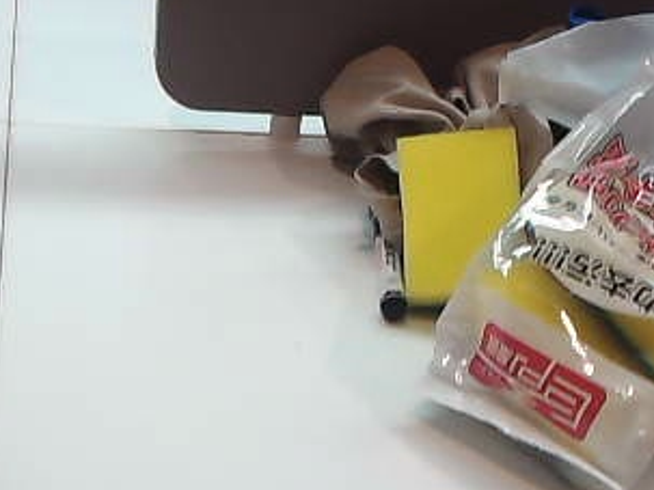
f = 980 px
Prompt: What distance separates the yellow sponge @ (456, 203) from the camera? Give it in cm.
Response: 57.1 cm

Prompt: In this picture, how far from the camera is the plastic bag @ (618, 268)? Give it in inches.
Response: 18.0 in

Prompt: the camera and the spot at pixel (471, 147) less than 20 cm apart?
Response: no

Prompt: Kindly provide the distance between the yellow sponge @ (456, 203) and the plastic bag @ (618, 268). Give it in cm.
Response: 13.4 cm

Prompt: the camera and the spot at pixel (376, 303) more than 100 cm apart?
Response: no

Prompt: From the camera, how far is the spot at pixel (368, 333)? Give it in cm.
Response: 54.7 cm

